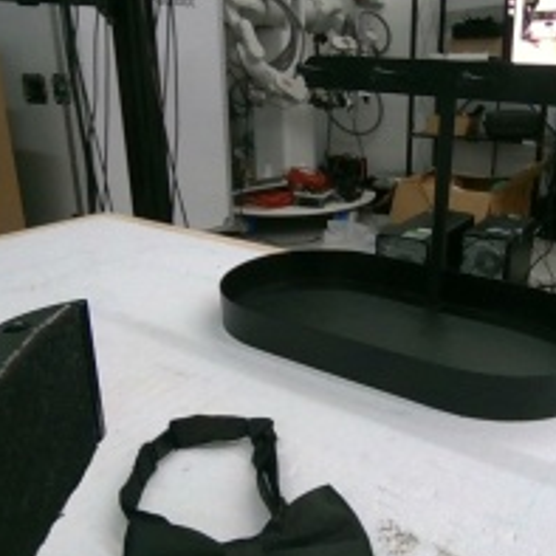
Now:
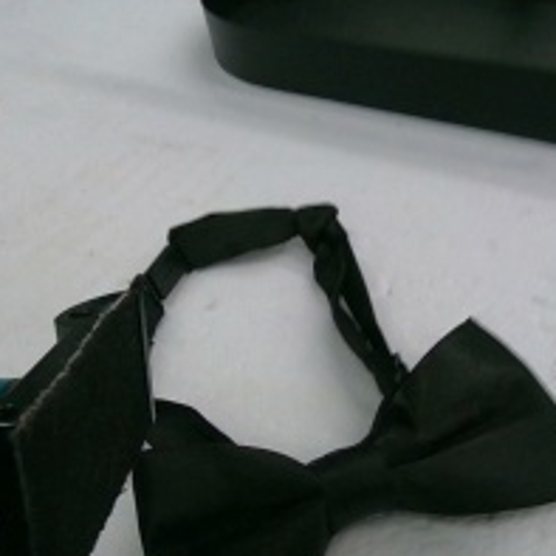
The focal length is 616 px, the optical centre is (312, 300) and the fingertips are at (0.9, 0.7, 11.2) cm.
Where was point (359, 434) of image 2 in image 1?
[252, 535]
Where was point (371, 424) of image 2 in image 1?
[260, 531]
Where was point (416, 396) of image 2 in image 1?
[287, 517]
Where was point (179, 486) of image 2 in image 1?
[145, 542]
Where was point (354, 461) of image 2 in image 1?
[245, 545]
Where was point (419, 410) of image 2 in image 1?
[286, 525]
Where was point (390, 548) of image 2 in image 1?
out of view
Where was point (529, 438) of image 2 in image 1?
[347, 550]
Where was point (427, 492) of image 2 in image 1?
out of view
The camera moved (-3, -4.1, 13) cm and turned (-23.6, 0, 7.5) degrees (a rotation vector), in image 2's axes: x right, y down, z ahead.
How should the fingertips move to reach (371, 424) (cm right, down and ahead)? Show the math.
Same point in image 1: (260, 531)
Lens distortion: small
Without the rotation = (260, 531) rotated by (23.6, 0, -7.5) degrees = (276, 272)
Parallax in y = 272 - 424 = -152 px
Pixels from centre = 272 - 300 = -28 px
Depth = (focal length * move down - pixels from centre * move ahead) / parallax = (616 * (-4.1) - (-28) * 13) / (-152) = (-2525.6 - (-364)) / (-152) = -2161.6 / (-152) = 14.2 cm
Right of the camera = (x - centre x) * depth / focal length = (371 - 312) * 14.2 / 616 = 1.4 cm
Down from the camera = (y - centre y) * depth / focal length = (424 - 300) * 14.2 / 616 = 2.9 cm
Offset = (right, down, depth) - fingertips = (1.4, 2.9, 14.2) - (0.9, 0.7, 11.2) = (0.5, 2.2, 3.0) cm
Between the fingers? no
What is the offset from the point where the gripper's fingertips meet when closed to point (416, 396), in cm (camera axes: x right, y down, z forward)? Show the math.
Same point in image 1: (287, 517)
Lens distortion: small
Without the rotation = (287, 517) rotated by (23.6, 0, -7.5) degrees = (299, 257)
Parallax in y = 257 - 396 = -139 px
Pixels from centre = 257 - 300 = -43 px
Depth = (focal length * move down - pixels from centre * move ahead) / parallax = (616 * (-4.1) - (-43) * 13) / (-139) = (-2525.6 - (-559)) / (-139) = -1966.6 / (-139) = 14.1 cm
Right of the camera = (x - centre x) * depth / focal length = (416 - 312) * 14.1 / 616 = 2.4 cm
Down from the camera = (y - centre y) * depth / focal length = (396 - 300) * 14.1 / 616 = 2.2 cm
Offset = (right, down, depth) - fingertips = (2.4, 2.2, 14.1) - (0.9, 0.7, 11.2) = (1.5, 1.5, 2.9) cm
Between the fingers? no
